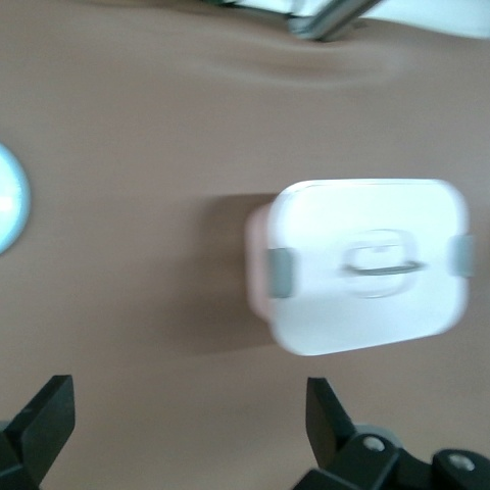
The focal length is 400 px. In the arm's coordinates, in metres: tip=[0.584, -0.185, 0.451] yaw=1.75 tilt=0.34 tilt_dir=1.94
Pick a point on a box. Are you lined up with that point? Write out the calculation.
Box: at (359, 263)
Going straight down, the gripper lands at: (108, 285)
Error right in the picture ≈ 0.327 m
Error up in the picture ≈ 0.028 m
Picture right, in the arm's axes = (cos(yaw), sin(yaw)) = (cos(1.75), sin(1.75)) = (-0.178, 0.984)
Picture up, in the arm's axes = (-sin(yaw), cos(yaw)) = (-0.984, -0.178)
Move = error right · picture right + error up · picture up = 0.327 · (-0.178, 0.984) + 0.028 · (-0.984, -0.178) = (-0.086, 0.317) m
Goal = tip + move = (0.584, -0.185) + (-0.086, 0.317) = (0.498, 0.132) m
Distance to move = √((-0.086)² + 0.317²) = 0.328 m
Lined up (within 0.02 m)? 0.328 ≥ 0.02, so no
